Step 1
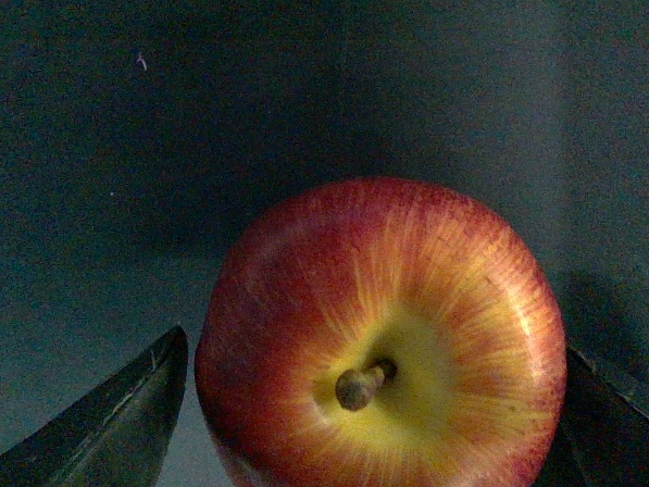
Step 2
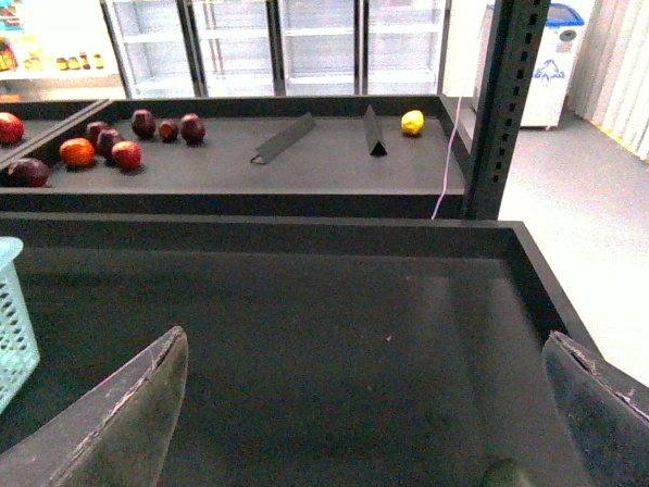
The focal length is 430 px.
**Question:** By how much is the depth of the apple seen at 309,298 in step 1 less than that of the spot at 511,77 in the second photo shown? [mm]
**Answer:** 583mm.

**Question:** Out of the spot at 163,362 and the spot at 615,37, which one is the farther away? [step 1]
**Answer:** The spot at 615,37.

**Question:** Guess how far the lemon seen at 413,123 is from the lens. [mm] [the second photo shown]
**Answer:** 1322mm.

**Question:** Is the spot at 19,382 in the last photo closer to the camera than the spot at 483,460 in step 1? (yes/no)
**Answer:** No.

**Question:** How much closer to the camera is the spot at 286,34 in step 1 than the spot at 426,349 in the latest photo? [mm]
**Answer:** 487mm.

